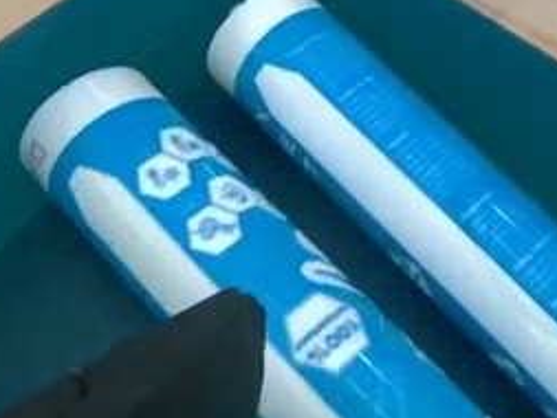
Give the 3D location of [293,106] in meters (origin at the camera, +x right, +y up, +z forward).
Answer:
(0.006, 0.036, 0.253)

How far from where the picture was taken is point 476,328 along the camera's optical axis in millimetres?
222

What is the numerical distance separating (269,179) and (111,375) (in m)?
0.201

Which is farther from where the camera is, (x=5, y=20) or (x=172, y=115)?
(x=5, y=20)

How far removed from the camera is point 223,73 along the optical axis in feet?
0.893

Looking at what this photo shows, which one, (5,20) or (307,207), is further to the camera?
(5,20)

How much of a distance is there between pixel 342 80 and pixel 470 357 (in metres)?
0.107

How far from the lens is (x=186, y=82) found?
0.950 feet

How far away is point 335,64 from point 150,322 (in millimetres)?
107

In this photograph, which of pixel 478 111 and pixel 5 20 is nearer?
pixel 478 111

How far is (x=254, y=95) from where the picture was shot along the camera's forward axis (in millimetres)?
264

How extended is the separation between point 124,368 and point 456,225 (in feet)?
0.521

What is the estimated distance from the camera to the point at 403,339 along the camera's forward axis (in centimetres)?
21.2

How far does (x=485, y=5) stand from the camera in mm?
309

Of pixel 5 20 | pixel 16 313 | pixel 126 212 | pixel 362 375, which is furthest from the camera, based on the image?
pixel 5 20

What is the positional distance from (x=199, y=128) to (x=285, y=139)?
0.140 ft

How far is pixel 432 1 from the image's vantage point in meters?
0.245

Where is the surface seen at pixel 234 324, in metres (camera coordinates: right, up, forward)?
(-0.005, -0.015, 0.095)

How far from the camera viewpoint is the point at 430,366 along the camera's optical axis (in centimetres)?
20.9

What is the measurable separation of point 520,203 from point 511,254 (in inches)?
0.77

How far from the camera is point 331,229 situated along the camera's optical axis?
268 millimetres

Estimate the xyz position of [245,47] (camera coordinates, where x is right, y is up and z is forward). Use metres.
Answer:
(-0.011, 0.058, 0.261)

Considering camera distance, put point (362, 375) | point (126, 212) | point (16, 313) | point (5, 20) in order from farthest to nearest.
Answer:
point (5, 20)
point (16, 313)
point (126, 212)
point (362, 375)
